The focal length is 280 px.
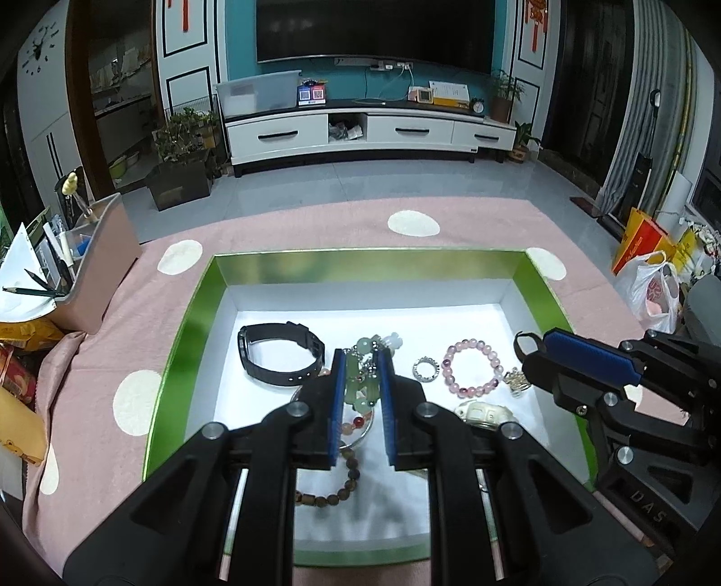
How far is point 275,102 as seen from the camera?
129.6 centimetres

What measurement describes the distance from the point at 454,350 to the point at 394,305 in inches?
2.77

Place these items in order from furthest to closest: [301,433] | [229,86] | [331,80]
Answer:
[331,80] → [229,86] → [301,433]

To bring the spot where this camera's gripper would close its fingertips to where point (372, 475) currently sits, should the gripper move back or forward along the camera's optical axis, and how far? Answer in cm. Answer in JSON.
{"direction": "forward", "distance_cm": 2.8}

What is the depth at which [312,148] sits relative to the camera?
1.521m

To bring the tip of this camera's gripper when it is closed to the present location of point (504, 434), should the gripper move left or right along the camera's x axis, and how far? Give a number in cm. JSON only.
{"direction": "right", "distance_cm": 4.2}

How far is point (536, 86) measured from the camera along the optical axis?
5.302 ft

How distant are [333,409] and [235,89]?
1.708 metres

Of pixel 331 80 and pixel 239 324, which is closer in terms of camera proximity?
pixel 239 324

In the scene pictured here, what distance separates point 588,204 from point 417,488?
2.400 meters

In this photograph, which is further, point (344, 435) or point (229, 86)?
point (229, 86)

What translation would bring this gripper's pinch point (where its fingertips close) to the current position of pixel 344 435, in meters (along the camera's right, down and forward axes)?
(-0.011, 0.073, 0.048)

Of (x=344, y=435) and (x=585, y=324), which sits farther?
(x=585, y=324)

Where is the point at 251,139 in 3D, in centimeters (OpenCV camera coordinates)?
(-64.5, -85.9, 137.8)

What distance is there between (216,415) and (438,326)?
210mm

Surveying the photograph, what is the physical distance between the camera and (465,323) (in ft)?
0.831

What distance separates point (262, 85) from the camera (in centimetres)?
118.7

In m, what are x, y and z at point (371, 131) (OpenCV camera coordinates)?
(0.070, -0.955, 1.525)

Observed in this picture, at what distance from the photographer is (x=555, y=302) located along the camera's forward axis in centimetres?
17.8

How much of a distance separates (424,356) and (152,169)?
6.069ft

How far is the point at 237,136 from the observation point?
1.336 metres

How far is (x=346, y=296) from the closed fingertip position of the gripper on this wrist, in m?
0.119

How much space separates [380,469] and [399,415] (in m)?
0.121

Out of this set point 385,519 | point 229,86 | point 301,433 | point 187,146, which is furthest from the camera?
point 187,146

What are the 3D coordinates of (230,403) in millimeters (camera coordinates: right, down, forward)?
(-104, 94, 190)

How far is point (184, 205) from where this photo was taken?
1318 millimetres

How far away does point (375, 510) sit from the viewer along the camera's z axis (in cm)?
13.9
